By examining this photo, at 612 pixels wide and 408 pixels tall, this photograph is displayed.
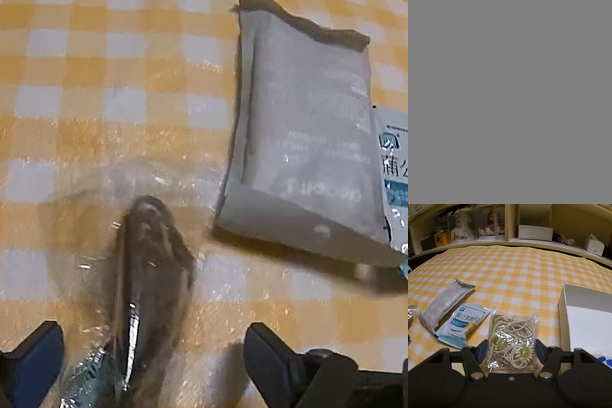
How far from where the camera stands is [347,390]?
8.4 cm

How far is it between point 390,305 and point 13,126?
0.196 meters

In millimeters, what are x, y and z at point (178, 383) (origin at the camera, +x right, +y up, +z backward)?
(-9, -69, -169)

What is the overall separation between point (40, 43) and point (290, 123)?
0.134 metres

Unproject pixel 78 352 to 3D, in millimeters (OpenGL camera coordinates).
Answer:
(-47, -56, -163)

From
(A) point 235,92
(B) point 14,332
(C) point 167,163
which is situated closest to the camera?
(B) point 14,332

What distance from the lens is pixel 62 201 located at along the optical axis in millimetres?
188

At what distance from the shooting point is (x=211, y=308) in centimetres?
18.6

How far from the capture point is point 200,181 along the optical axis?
209 millimetres

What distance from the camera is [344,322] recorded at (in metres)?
0.197

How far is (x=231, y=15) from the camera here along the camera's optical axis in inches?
10.28

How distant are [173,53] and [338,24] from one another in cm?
12.3

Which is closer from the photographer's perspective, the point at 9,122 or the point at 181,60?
the point at 9,122

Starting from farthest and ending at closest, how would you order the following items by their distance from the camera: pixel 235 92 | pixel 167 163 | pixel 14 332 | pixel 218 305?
1. pixel 235 92
2. pixel 167 163
3. pixel 218 305
4. pixel 14 332

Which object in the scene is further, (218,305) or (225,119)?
(225,119)

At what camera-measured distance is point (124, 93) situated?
0.716ft

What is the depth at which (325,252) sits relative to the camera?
0.663ft

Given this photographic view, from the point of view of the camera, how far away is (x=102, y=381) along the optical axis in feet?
0.488

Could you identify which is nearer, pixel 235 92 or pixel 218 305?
pixel 218 305

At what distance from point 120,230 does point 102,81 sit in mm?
81

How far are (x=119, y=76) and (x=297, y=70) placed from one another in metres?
0.092

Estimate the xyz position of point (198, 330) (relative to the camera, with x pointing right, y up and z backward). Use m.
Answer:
(-0.002, -0.050, -0.180)
